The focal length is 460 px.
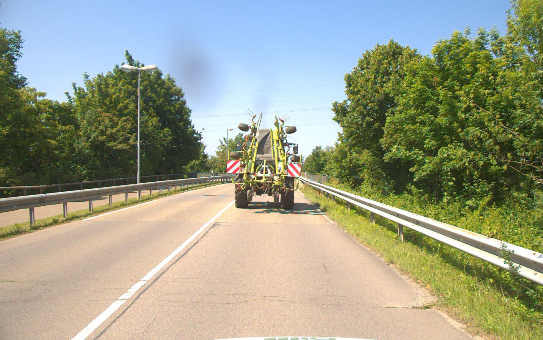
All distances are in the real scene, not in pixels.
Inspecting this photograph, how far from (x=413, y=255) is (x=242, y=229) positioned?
5102 millimetres

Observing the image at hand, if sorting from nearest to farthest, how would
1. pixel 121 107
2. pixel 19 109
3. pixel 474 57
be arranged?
pixel 474 57 < pixel 19 109 < pixel 121 107

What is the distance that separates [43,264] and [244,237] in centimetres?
436

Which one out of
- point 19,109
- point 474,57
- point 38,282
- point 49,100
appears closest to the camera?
point 38,282

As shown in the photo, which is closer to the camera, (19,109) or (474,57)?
(474,57)

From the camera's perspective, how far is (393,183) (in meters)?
26.6

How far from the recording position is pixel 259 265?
24.0 feet

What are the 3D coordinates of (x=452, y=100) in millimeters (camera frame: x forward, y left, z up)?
(16759, -6483, 2338)

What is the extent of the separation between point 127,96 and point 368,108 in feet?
87.8

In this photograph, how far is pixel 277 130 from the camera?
15341 millimetres

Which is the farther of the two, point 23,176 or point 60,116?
point 60,116

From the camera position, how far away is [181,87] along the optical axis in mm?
52476

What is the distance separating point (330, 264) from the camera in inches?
294

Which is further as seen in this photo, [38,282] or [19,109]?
[19,109]

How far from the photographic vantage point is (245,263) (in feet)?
24.4

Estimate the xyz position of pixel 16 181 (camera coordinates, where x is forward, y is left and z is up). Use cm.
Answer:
(2188, 1243, -65)

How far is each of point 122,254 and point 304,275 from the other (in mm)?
3486

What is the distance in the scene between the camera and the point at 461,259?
7351mm

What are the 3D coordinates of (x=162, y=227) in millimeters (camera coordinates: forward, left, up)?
(11766, 2918, -1475)

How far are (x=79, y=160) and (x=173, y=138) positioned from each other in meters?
18.0

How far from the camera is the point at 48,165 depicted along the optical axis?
2524cm

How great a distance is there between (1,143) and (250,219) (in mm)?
14963

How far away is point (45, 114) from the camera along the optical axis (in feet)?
97.2
